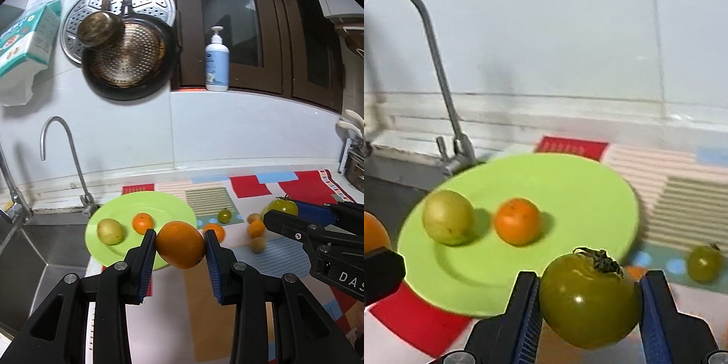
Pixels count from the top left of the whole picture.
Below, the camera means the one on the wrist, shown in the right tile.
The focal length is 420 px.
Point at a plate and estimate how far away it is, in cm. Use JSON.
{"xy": [577, 192], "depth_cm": 40.3}
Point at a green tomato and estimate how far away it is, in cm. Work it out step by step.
Location: (590, 301)
Edge pixels: (552, 261), (624, 336)
Apparent span = √((624 − 552)² + (336 − 261)²) = 104 px
True span ≈ 2.9 cm
Distance from the camera = focal length × true span ÷ apparent span = 420 × 2.9 ÷ 104 = 11.7 cm
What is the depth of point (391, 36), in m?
0.576
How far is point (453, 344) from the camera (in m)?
0.274
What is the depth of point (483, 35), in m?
0.499
